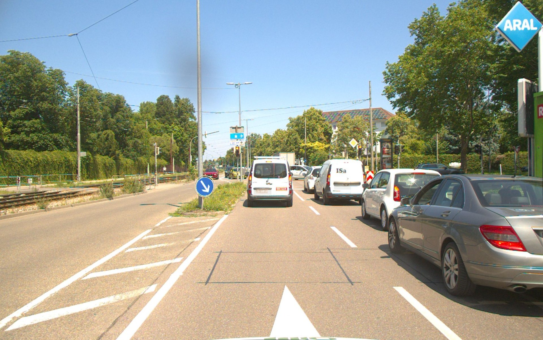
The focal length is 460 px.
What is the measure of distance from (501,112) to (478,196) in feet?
173

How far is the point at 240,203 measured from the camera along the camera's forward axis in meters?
18.9

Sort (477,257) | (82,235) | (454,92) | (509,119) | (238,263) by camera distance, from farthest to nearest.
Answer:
(454,92)
(509,119)
(82,235)
(238,263)
(477,257)

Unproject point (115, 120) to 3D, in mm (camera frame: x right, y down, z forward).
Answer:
(-26709, -7372, 75928)

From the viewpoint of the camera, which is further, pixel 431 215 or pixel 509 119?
pixel 509 119

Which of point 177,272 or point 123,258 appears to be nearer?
point 177,272

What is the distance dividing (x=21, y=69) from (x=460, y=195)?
5589 cm

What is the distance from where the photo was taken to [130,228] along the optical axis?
38.4 feet

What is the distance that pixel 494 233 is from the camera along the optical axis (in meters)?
4.76

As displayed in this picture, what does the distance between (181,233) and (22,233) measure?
418 cm

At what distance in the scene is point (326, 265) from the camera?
716 centimetres

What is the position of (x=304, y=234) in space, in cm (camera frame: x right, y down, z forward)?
(66, 146, 1043)

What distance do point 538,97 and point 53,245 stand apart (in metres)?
16.2

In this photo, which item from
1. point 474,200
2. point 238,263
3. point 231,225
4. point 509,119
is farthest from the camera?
point 509,119

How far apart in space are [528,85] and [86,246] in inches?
909

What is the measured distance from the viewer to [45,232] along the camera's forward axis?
11.5m

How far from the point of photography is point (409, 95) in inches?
2154

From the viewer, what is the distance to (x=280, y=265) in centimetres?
718

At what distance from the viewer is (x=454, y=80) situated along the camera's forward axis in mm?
51035

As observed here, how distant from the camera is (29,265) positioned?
7367 millimetres

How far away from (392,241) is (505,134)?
2474 centimetres

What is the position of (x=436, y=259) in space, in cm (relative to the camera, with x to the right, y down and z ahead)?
(231, 126, 655)

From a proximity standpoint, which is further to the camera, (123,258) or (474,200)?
(123,258)
